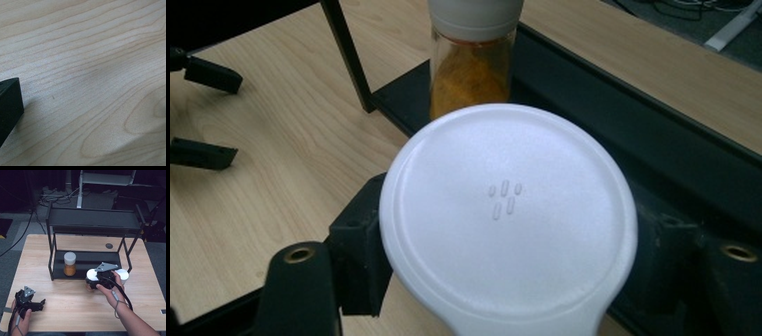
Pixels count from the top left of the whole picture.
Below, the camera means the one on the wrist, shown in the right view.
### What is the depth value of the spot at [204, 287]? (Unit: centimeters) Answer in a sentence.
The estimated depth of the spot at [204, 287] from the camera is 20.8 centimeters.

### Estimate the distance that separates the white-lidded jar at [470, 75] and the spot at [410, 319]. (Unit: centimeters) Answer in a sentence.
The direct distance between the white-lidded jar at [470, 75] and the spot at [410, 319] works out to 16.4 centimeters.

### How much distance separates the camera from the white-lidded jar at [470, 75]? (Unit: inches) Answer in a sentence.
From the lens, the white-lidded jar at [470, 75] is about 7.6 inches away.

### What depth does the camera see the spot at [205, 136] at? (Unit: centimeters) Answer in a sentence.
The range from the camera to the spot at [205, 136] is 27.7 centimeters.

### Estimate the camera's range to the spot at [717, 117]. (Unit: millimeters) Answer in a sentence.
The camera is separated from the spot at [717, 117] by 304 millimeters.

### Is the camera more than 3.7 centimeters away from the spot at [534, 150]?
Yes.

